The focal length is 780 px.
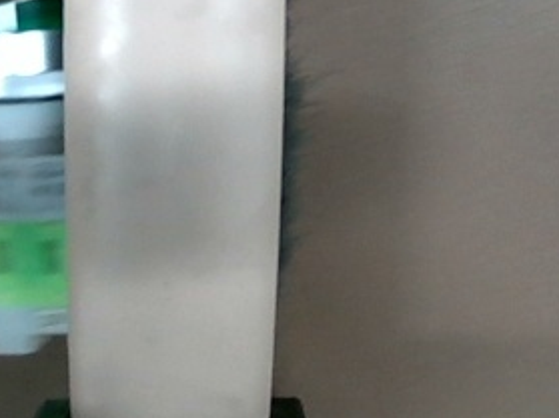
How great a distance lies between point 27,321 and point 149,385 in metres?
0.05

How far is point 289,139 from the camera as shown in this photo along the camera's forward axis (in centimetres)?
17.3

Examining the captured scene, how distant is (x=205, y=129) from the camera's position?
0.394 ft

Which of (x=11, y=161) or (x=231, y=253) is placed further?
(x=11, y=161)

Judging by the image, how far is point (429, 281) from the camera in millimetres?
177

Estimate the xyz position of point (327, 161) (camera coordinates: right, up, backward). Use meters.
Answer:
(0.010, 0.011, -0.173)

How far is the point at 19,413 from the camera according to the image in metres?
0.20

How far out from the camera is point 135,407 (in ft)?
0.43

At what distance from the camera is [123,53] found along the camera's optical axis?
0.383 ft

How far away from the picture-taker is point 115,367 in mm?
130

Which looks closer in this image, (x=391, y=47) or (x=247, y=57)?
(x=247, y=57)

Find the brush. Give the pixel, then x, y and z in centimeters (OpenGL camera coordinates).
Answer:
(177, 135), at (-1.6, 1.2, -12.0)

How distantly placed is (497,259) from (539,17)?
5.2 cm

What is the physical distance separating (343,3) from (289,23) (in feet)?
0.04

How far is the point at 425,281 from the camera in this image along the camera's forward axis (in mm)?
177

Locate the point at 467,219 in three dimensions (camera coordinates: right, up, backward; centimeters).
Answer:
(4.1, -0.2, -17.3)

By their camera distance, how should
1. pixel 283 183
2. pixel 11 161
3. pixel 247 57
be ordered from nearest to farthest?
pixel 247 57 < pixel 11 161 < pixel 283 183

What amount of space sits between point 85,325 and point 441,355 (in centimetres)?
8.6
